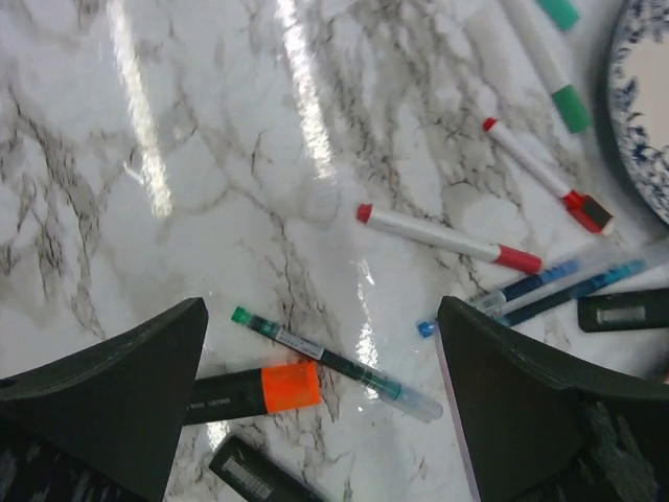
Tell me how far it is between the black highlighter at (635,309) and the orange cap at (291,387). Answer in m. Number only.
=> 0.226
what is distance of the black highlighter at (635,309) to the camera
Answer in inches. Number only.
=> 10.4
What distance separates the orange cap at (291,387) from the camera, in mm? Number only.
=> 239
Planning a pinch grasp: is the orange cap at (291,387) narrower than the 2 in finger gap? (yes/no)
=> yes
